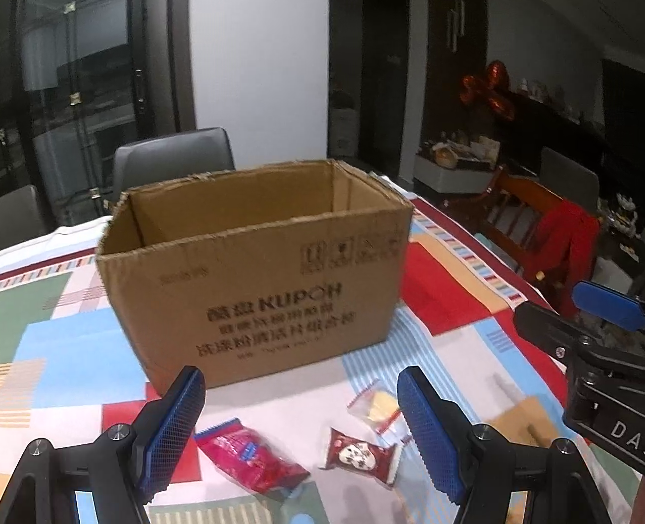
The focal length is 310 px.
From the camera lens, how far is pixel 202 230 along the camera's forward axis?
320 mm

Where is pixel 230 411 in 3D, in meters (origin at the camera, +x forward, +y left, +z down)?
(0.238, 0.079, 0.129)

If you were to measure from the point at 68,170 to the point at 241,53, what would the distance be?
103.1 cm

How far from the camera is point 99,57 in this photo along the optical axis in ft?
3.72

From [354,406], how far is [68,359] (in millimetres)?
322

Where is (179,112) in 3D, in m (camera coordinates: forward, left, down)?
(1.134, 0.604, -0.666)

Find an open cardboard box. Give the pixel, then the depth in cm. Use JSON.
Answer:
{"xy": [254, 279], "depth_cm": 20.6}

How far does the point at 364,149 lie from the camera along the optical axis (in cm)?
346.2

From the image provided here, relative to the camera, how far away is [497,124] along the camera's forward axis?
2311mm

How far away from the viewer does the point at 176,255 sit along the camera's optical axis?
0.577ft

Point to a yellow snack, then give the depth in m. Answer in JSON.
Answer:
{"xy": [378, 403], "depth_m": 0.245}

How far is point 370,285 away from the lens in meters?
0.25

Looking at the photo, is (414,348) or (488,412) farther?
(414,348)

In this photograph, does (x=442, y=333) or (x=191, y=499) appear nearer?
(x=191, y=499)

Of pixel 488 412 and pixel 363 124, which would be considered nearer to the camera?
pixel 488 412

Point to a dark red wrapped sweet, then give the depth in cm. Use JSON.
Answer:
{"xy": [363, 456], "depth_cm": 19.4}

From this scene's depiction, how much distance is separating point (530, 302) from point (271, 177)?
10.71 inches

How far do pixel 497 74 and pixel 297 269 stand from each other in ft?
9.78

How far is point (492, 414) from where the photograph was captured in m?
0.24

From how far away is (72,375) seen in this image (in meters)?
0.24

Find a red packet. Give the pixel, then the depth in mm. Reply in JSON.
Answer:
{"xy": [249, 458], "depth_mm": 176}
